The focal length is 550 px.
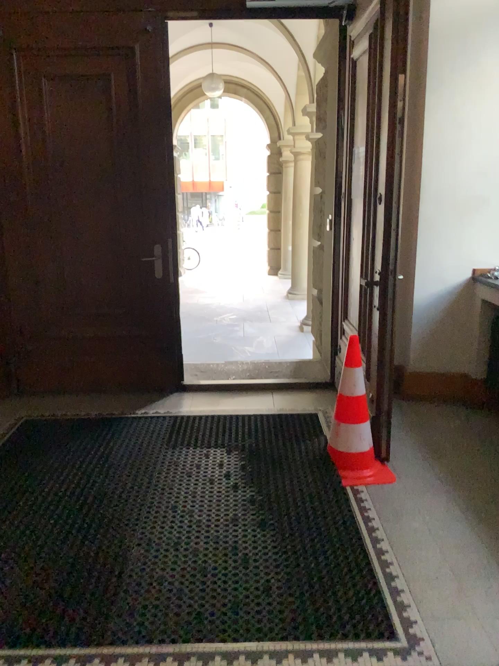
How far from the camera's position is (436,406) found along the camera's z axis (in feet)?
12.9

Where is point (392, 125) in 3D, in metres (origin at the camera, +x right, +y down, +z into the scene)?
(0.69, -0.96, 2.66)

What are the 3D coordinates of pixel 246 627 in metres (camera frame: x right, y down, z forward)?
(-0.01, 1.06, 1.94)

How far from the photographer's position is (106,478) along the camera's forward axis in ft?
9.66

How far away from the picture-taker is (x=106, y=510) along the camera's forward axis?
2.66 meters

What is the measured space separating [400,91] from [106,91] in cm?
210

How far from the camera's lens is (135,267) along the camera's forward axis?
13.2 ft

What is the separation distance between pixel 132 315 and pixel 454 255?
233 centimetres

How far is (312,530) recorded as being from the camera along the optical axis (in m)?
2.48

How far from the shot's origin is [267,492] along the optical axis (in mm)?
2809

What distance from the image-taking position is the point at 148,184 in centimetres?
389

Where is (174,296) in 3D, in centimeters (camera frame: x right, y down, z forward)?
(-57, -22, 423)

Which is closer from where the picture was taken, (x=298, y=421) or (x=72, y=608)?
(x=72, y=608)

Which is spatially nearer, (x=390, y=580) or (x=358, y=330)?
(x=390, y=580)

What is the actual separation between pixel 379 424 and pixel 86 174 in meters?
2.61

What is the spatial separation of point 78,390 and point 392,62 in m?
3.08

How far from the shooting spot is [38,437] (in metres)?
3.46

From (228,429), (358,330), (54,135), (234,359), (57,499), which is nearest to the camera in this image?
(57,499)

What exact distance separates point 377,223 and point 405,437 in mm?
1356

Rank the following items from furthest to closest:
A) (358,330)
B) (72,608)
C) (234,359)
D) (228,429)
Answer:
(234,359) > (228,429) > (358,330) > (72,608)

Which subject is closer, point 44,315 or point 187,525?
point 187,525

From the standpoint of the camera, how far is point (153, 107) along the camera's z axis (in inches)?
148

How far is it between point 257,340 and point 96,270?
1.54 meters
